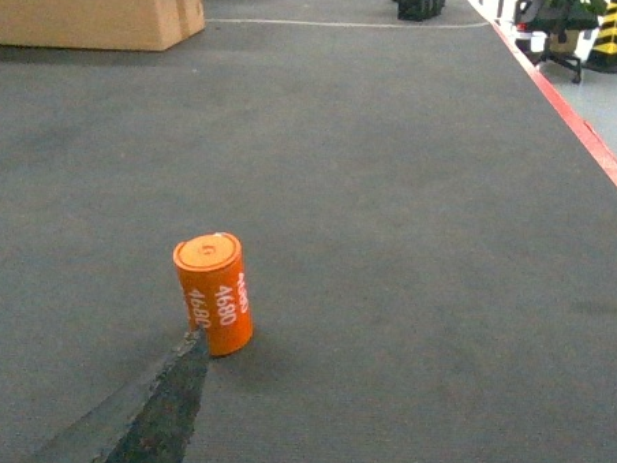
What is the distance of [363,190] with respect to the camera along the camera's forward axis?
630 millimetres

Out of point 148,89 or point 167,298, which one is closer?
point 167,298

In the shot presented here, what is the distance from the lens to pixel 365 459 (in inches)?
12.99

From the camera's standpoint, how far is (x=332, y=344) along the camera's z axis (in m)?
0.411

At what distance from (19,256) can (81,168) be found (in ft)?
0.654

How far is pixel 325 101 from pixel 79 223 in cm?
46.5

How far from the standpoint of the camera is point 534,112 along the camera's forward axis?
85.6cm

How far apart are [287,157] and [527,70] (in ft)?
2.029

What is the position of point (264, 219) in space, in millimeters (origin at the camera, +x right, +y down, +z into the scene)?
(-45, -13, 577)

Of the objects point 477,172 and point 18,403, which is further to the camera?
point 477,172

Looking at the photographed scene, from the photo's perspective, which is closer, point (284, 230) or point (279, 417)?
point (279, 417)

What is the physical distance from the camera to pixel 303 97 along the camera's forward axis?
3.053 ft

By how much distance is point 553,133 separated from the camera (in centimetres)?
77.9

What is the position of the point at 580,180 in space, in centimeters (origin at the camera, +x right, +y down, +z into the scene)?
(33.2, -6.2, 64.1)

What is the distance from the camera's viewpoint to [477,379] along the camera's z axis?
0.376 metres

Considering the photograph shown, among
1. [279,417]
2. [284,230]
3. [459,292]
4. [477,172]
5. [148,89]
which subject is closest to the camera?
[279,417]

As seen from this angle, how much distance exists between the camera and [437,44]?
124.9 centimetres

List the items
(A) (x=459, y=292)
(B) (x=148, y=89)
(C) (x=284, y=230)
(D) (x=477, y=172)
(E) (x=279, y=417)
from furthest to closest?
(B) (x=148, y=89)
(D) (x=477, y=172)
(C) (x=284, y=230)
(A) (x=459, y=292)
(E) (x=279, y=417)

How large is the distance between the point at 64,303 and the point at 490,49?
3.493ft

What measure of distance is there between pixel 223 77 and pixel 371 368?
78.0 cm

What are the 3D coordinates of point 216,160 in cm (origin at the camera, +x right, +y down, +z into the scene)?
(-11.6, -9.1, 71.5)

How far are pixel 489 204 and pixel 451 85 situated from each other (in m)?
0.457

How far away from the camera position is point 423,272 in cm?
48.5
